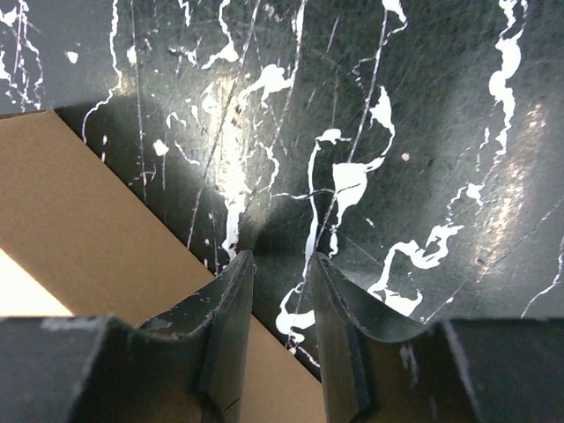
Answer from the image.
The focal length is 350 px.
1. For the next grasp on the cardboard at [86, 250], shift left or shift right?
Left
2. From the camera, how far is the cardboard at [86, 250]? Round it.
13 centimeters
